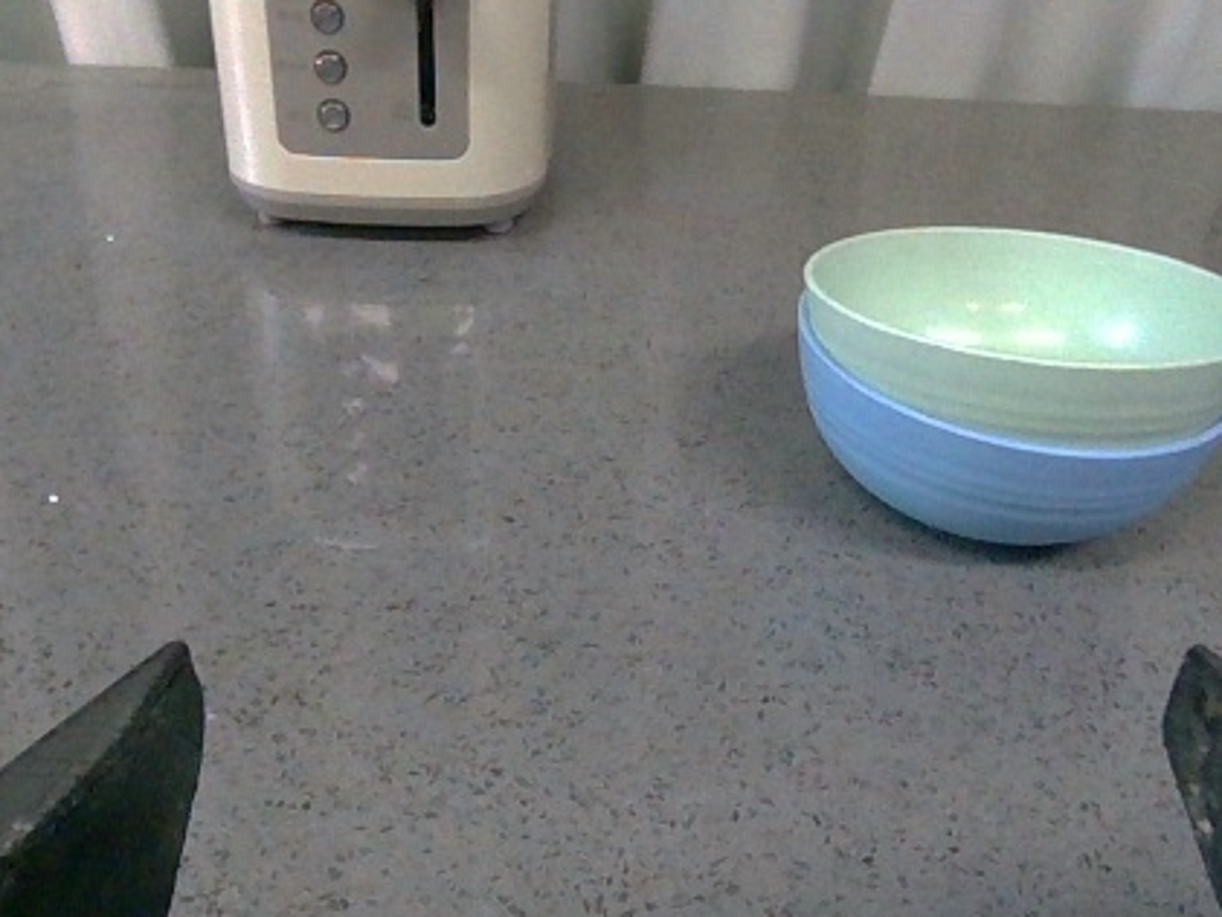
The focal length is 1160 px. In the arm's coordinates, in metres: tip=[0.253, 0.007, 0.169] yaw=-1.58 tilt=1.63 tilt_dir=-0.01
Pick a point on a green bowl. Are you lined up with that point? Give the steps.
Green bowl: at (1002, 309)
Going straight down, the gripper lands: below the image
Offset right in the image ~ 0.149 m
Offset up in the image ~ 0.307 m
Image right, in the arm's axes = (cos(yaw), sin(yaw)) = (cos(-1.58), sin(-1.58)) = (-0.009, -1.000)
Image up, in the arm's axes = (-sin(yaw), cos(yaw)) = (1.000, -0.009)
Move = offset right * image right + offset up * image up = 0.149 * (-0.009, -1.000) + 0.307 * (1.000, -0.009) = (0.306, -0.152) m
New position = tip + move = (0.253, 0.007) + (0.306, -0.152) = (0.559, -0.145) m
Length of the move = sqrt(0.306**2 + (-0.152)**2) = 0.342 m
Lined up (within 0.02 m)? 0.342 >= 0.02, so no
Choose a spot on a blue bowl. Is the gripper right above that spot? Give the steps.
Blue bowl: at (962, 483)
Going straight down, the gripper lands: below the image
Offset right in the image ~ 0.104 m
Offset up in the image ~ 0.202 m
Image right, in the arm's axes = (cos(yaw), sin(yaw)) = (cos(-1.58), sin(-1.58)) = (-0.009, -1.000)
Image up, in the arm's axes = (-sin(yaw), cos(yaw)) = (1.000, -0.009)
Move = offset right * image right + offset up * image up = 0.104 * (-0.009, -1.000) + 0.202 * (1.000, -0.009) = (0.201, -0.106) m
New position = tip + move = (0.253, 0.007) + (0.201, -0.106) = (0.454, -0.099) m
Length of the move = sqrt(0.201**2 + (-0.106)**2) = 0.227 m
Lined up (within 0.02 m)? 0.227 >= 0.02, so no
